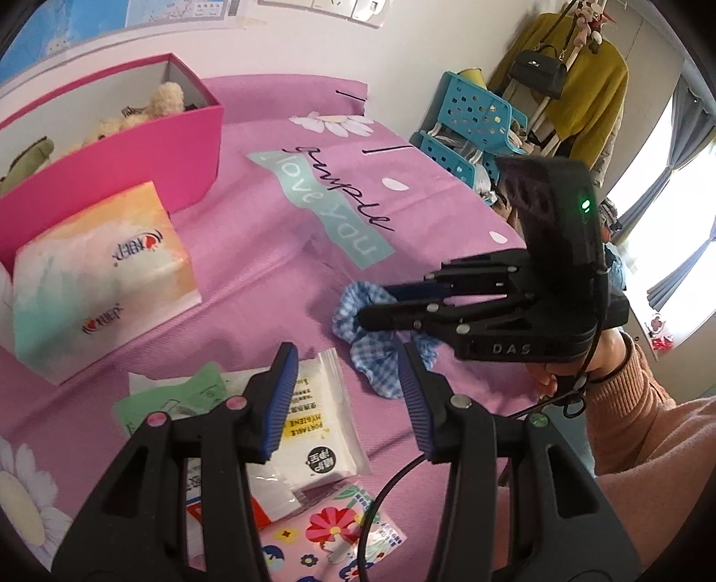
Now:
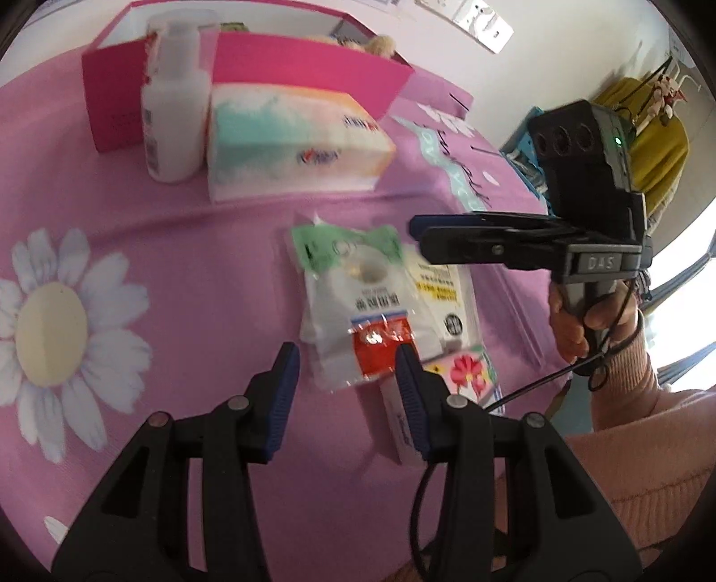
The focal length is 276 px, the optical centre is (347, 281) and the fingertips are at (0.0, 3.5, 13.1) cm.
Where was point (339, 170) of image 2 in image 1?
[139, 312]
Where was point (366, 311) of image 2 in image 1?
[193, 492]
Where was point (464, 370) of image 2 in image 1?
[326, 525]
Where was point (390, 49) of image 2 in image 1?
[174, 101]
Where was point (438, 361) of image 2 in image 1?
[293, 520]
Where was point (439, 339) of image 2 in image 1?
[294, 492]
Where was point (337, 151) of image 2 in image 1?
[114, 305]
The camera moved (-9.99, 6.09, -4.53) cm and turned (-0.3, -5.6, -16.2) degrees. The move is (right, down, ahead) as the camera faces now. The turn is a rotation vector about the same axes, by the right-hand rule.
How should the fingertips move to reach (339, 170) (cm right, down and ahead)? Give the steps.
Same point in image 1: (139, 312)
Lens distortion: too large to triangulate
Depth by eye ≈ 17.6 cm
Right of the camera ≈ -0.5 cm
Down from the camera ≈ -7.5 cm
From the fingertips = (right, down, depth) - fingertips = (-0.5, -7.5, 17.6) - (0.0, 3.5, 13.1) = (-0.5, -11.0, 4.5) cm
Between the fingers? no
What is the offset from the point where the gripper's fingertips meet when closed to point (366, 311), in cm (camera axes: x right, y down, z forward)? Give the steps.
Same point in image 1: (193, 492)
Lens distortion: too large to triangulate
Depth by eye ≈ 14.0 cm
Right of the camera = (x - centre x) · depth / focal length = (366 - 347) · 14.0 / 276 = 1.0 cm
Down from the camera = (y - centre y) · depth / focal length = (311 - 281) · 14.0 / 276 = 1.5 cm
From the fingertips = (right, down, depth) - fingertips = (1.0, 1.5, 14.0) - (0.0, 3.5, 13.1) = (1.0, -2.0, 0.9) cm
Between the fingers? maybe
